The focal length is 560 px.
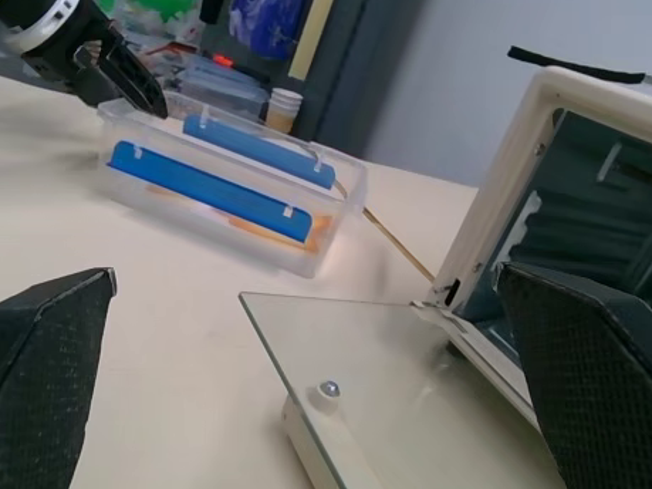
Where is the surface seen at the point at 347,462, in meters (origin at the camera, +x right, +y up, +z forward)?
(0.008, -0.085, 0.220)

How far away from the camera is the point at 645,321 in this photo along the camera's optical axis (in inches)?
2.88

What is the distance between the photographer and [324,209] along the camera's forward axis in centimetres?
38.4

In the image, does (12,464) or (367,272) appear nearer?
(12,464)

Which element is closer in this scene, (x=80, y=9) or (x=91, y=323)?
(x=91, y=323)

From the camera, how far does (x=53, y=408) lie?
0.071 metres

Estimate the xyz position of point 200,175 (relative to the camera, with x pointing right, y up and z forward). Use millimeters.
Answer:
(-86, 48, 381)

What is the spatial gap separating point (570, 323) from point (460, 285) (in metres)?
0.276

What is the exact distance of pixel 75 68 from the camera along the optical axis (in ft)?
1.302

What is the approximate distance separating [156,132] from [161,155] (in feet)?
0.052

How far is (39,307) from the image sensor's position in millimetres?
71

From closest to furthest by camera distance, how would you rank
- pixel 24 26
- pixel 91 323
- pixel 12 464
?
pixel 12 464 → pixel 91 323 → pixel 24 26

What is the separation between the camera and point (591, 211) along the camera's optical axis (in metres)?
0.373

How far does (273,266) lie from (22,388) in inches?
14.10

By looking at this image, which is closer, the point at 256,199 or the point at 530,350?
the point at 530,350

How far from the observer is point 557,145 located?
1.074ft

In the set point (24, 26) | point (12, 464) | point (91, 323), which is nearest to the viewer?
point (12, 464)

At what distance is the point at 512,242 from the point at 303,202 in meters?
0.135

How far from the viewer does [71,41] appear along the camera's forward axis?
0.382 meters

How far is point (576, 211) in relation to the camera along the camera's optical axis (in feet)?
1.195

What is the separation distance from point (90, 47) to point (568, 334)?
1.325 ft

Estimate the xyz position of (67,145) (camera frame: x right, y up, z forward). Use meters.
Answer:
(-0.222, 0.085, 0.465)

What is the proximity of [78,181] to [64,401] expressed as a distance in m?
0.385
